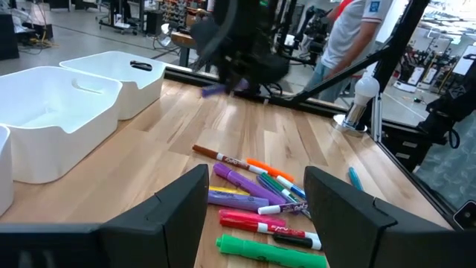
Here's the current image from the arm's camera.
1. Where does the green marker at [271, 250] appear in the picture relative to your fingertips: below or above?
In the picture, the green marker at [271, 250] is below the fingertips.
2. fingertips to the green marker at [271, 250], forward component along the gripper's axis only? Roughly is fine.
Around 4 inches to go.
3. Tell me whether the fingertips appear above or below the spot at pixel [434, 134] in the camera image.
The fingertips appear below the spot at pixel [434, 134] in the camera image.
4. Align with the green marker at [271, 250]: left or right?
right
